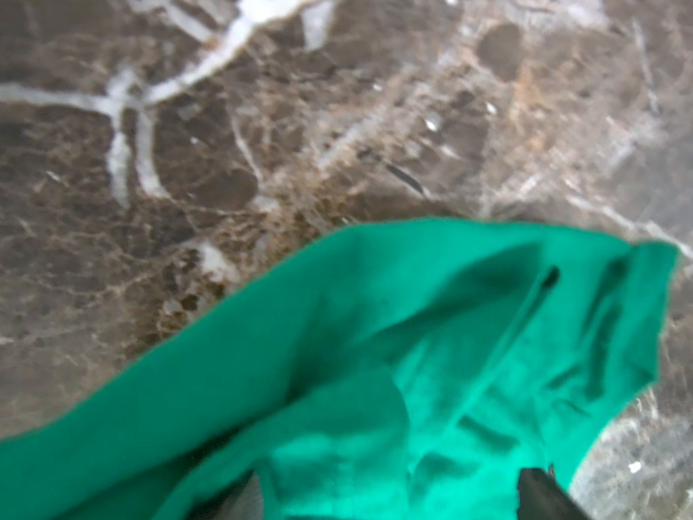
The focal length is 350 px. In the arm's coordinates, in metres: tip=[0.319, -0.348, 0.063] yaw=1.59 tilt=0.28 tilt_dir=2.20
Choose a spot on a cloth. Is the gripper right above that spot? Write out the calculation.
Cloth: at (433, 357)
Where the gripper would land: (357, 382)
Gap right in the picture ≈ 0.024 m
Gap up in the picture ≈ 0.017 m
Picture right, in the arm's axes = (cos(yaw), sin(yaw)) = (cos(1.59), sin(1.59)) = (-0.019, 1.000)
Picture up, in the arm's axes = (-sin(yaw), cos(yaw)) = (-1.000, -0.019)
Move = gap right · picture right + gap up · picture up = 0.024 · (-0.019, 1.000) + 0.017 · (-1.000, -0.019) = (-0.017, 0.024) m
Goal = tip + move = (0.319, -0.348) + (-0.017, 0.024) = (0.302, -0.324) m
Distance to move = √((-0.017)² + 0.024²) = 0.029 m
Lined up (within 0.02 m)? 0.029 ≥ 0.02, so no
